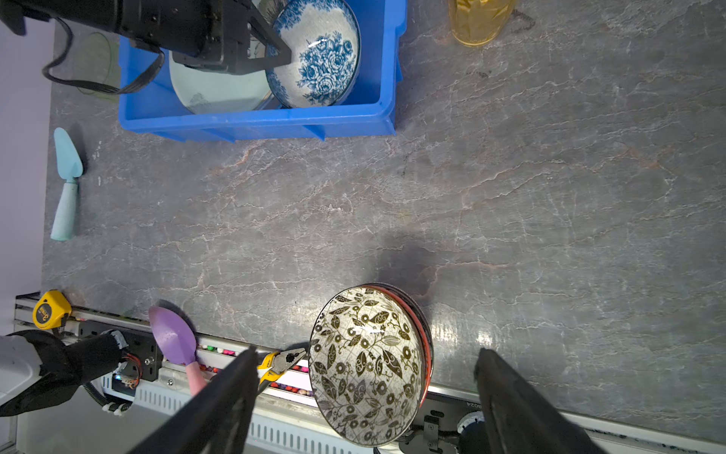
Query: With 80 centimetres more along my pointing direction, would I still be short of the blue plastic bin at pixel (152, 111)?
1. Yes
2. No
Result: 2
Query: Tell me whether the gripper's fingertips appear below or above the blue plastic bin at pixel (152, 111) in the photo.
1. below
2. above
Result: 1
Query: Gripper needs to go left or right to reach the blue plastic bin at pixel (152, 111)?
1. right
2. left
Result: 2
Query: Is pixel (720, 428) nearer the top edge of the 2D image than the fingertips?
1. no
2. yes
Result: 1
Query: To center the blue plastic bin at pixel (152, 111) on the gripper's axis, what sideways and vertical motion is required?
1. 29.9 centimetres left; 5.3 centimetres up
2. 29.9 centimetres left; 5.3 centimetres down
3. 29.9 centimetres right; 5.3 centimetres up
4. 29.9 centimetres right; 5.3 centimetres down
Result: 1
